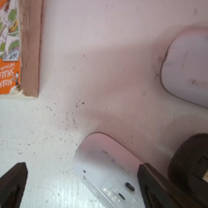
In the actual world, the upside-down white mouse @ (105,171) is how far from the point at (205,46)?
around 5.1 in

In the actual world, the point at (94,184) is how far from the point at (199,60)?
around 5.4 in

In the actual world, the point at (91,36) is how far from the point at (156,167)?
around 6.4 in

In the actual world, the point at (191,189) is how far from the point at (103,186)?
around 2.7 in

